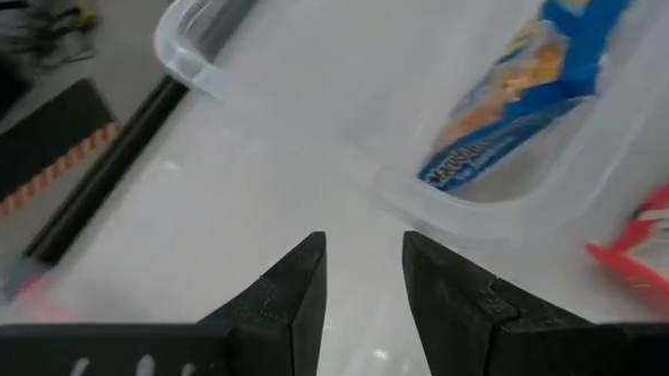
* **line length pixel 218,101 to pixel 269,99 (m):** 0.053
* **pixel 111,162 depth value (m):** 0.323
* **camera-to-pixel 269,99 distance (m):** 0.335
* **lens-to-pixel 218,101 distance (m):** 0.348
* **pixel 380,218 depth estimate (m):** 0.260
* **pixel 290,316 or pixel 193,130 farther away:** pixel 193,130
* **pixel 365,111 distance to camera (m):** 0.307
* **pixel 193,130–pixel 290,316 distance (m):** 0.313
